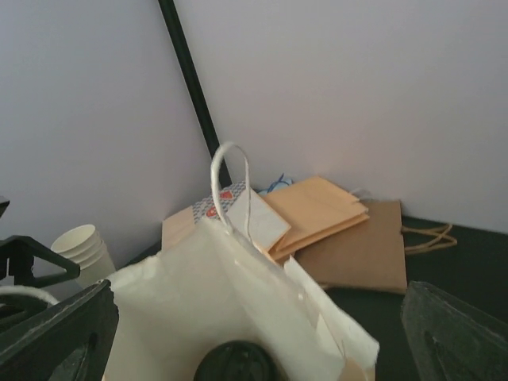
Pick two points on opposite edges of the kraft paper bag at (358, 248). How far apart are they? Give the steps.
Actual size ≈ 18.7 cm
Endpoints: (300, 250), (403, 247)
Size in pixels = √((403 − 300)² + (250 − 247)²) = 103 px
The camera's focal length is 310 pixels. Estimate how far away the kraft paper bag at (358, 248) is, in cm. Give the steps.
Depth = focal length × actual size ÷ size in pixels = 310 × 18.7 ÷ 103 = 56.3 cm
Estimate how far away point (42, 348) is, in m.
0.064
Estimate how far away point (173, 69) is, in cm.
89.0
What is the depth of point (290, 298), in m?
0.235
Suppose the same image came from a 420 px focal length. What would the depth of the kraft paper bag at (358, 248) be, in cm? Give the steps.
Depth = focal length × actual size ÷ size in pixels = 420 × 18.7 ÷ 103 = 76.3 cm
